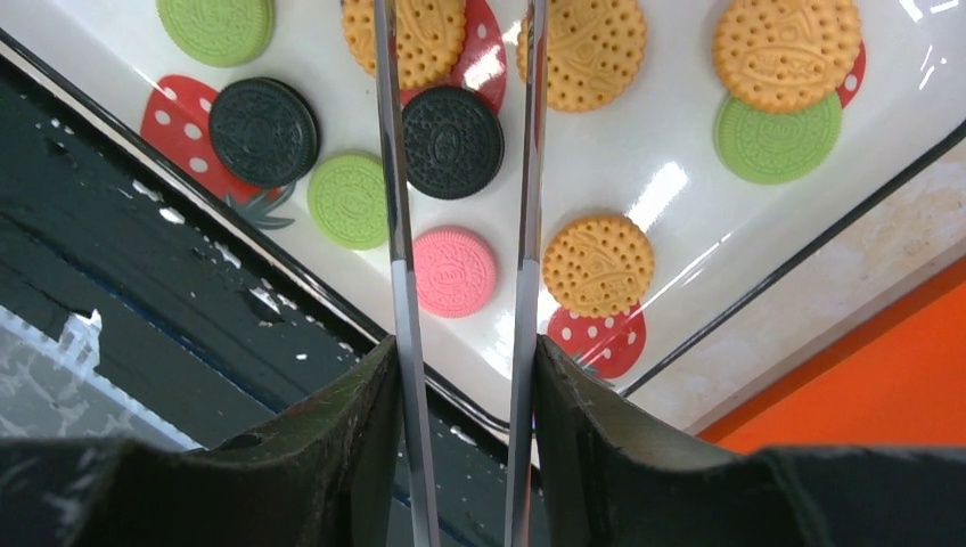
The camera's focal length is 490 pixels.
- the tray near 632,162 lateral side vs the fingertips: right
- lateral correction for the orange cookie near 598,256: 5 cm to the right
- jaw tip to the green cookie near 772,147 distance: 15 cm
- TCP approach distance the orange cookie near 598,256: 7 cm
